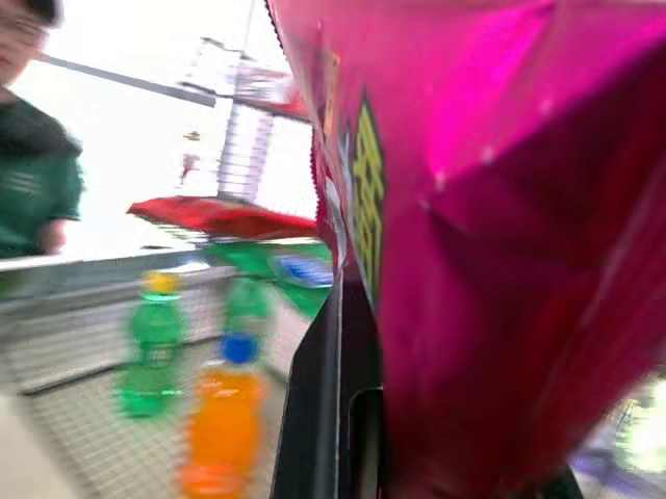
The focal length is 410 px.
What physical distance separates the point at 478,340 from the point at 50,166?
1036mm

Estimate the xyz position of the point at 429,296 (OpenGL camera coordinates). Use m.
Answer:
(0.014, -0.007, -0.057)

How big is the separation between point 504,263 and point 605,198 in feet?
0.04

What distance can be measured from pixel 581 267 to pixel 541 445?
3.0 centimetres

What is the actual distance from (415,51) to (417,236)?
27 mm

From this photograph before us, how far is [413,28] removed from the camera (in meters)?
0.06

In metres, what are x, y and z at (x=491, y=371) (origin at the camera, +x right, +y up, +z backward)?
(0.023, -0.017, -0.057)

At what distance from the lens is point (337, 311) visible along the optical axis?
0.238 feet

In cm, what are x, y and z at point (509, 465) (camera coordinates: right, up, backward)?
(2.8, -3.4, -6.3)

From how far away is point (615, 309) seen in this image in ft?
0.17

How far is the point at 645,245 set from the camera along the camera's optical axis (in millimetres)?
49

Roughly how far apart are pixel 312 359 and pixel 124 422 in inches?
16.94

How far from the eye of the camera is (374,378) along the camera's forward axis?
6.3cm

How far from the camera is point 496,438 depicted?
62mm

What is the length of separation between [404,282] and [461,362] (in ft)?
0.04

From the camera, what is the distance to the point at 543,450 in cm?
6.2

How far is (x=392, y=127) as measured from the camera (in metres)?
0.06

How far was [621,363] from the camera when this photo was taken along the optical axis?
57 millimetres
